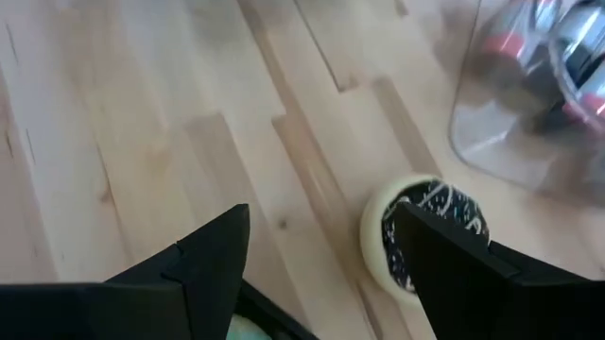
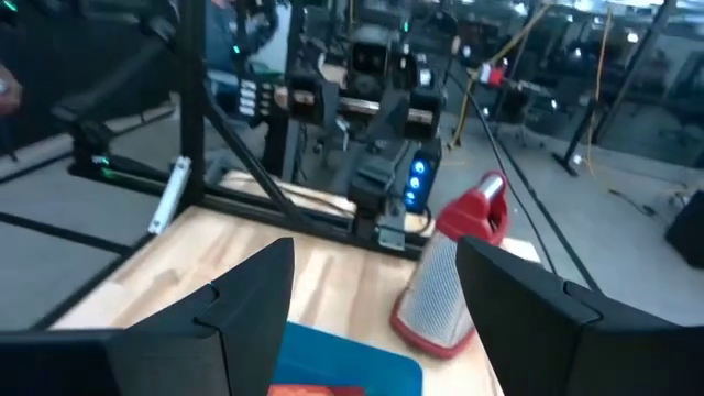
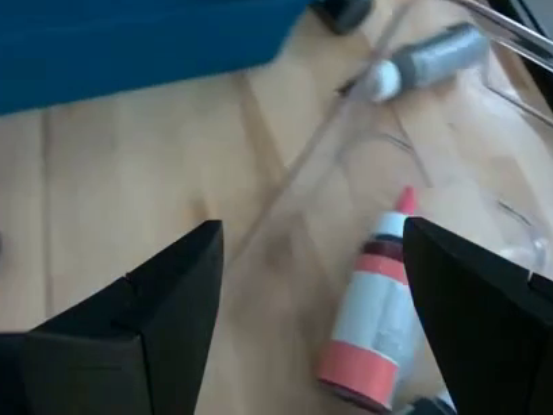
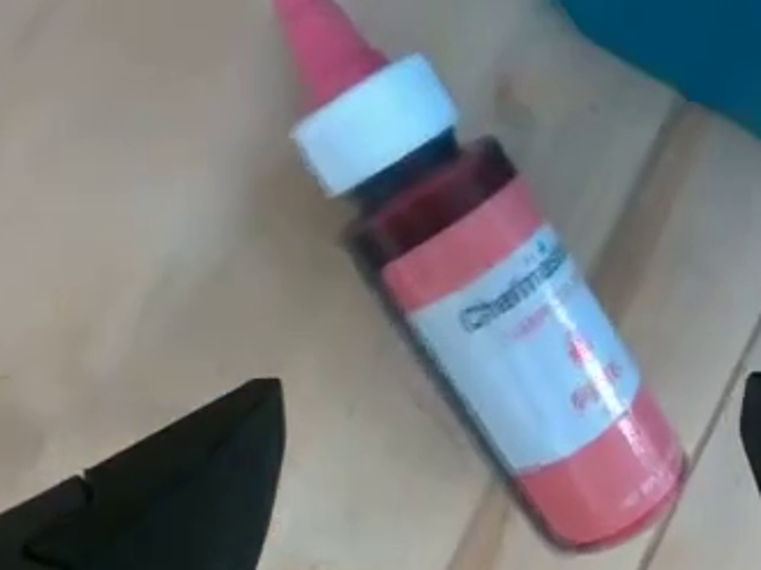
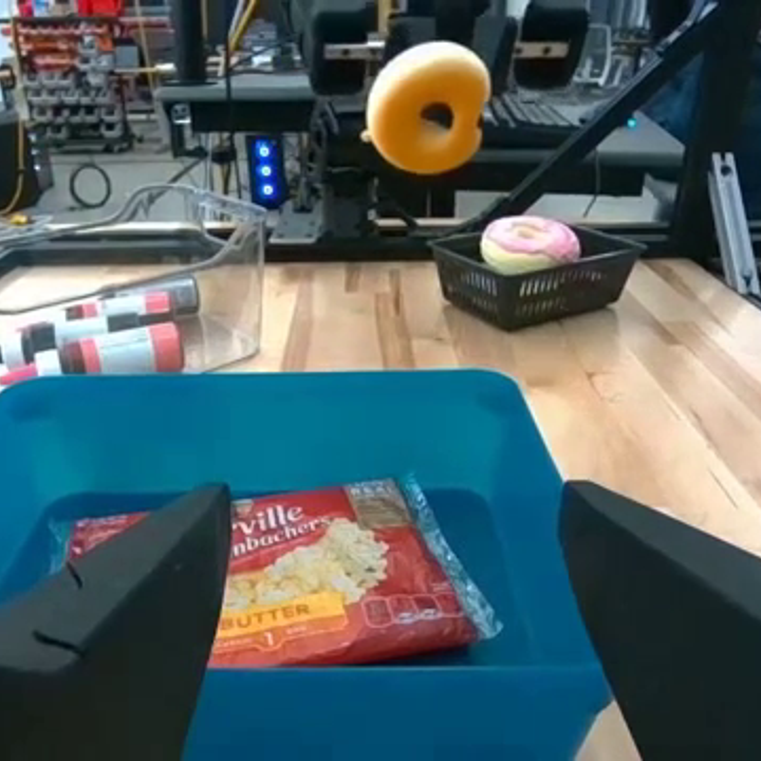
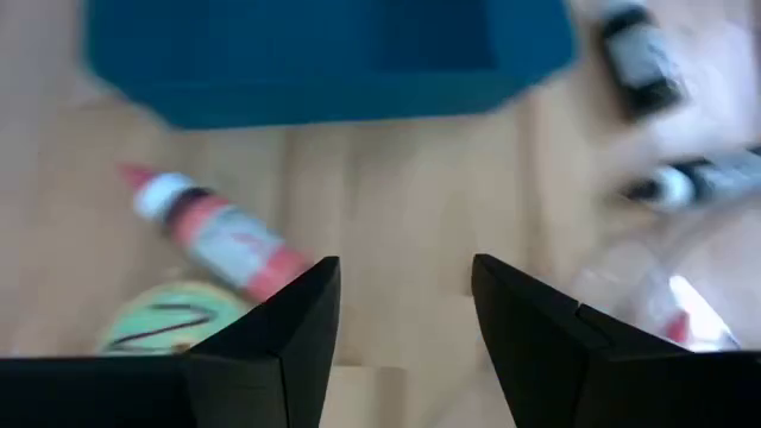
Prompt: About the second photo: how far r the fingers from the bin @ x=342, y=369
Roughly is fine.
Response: 40cm

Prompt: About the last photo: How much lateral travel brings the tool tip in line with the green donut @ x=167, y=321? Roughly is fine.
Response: 11cm to the left

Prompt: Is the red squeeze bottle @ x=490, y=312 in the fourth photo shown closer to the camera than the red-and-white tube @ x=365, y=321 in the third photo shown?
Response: yes

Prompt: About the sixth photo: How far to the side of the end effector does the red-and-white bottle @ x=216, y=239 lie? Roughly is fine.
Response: 9cm to the left

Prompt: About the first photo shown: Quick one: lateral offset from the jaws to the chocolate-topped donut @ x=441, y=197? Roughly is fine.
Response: 8cm to the right

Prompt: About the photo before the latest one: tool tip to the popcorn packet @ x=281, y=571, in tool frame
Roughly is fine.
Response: 3cm to the left, 12cm down and 15cm forward

